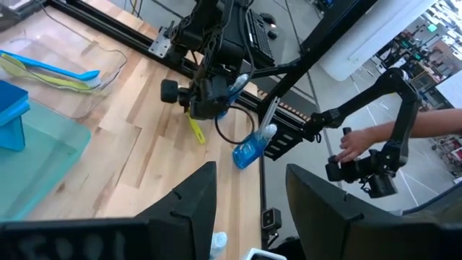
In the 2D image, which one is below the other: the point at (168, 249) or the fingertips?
the point at (168, 249)
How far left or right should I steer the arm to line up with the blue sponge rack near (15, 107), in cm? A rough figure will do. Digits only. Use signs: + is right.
-33
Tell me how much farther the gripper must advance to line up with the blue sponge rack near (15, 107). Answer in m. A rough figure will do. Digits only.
0.23
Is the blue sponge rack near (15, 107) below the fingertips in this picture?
no
